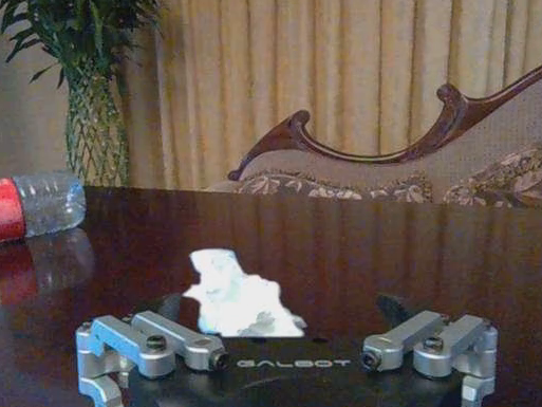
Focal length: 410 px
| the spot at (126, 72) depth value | 2595 millimeters. |
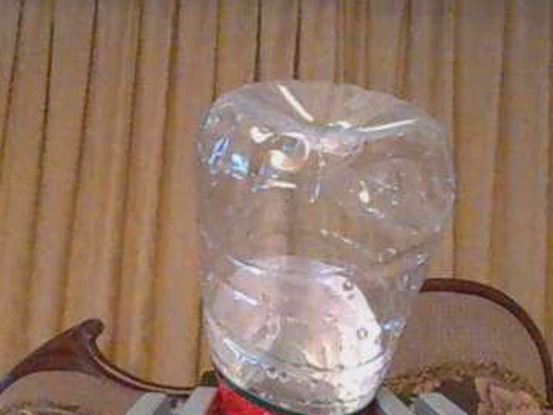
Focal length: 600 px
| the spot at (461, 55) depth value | 2459 millimeters. |
